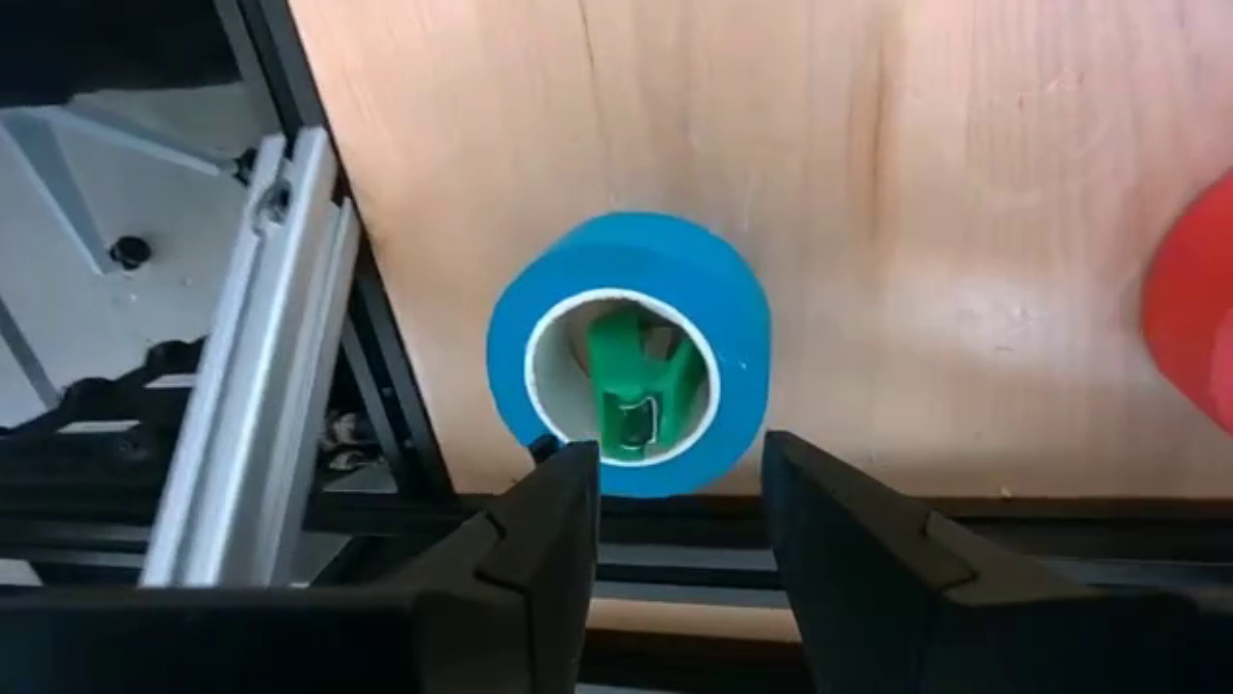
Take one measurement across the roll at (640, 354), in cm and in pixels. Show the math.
Physical size ~ 5.8 cm
Edges: (488, 354), (769, 354)
Apparent size = 769 - 488 = 281 px
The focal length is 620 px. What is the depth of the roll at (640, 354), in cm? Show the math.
Distance from the camera = focal length * physical size / apparent size = 620 * 5.8 / 281 = 12.8 cm
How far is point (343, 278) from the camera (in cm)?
15.6
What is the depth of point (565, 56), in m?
0.127
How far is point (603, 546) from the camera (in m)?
0.160
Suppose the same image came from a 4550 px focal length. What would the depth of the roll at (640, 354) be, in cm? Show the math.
Distance from the camera = focal length * physical size / apparent size = 4550 * 5.8 / 281 = 93.9 cm
